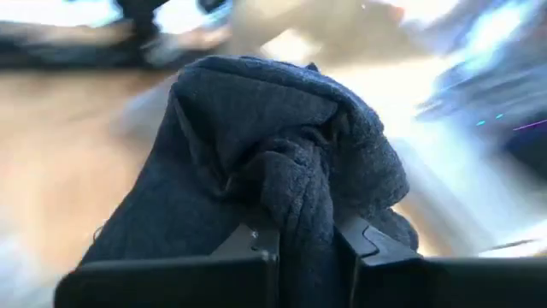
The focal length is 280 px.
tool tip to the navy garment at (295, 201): 1.1 in
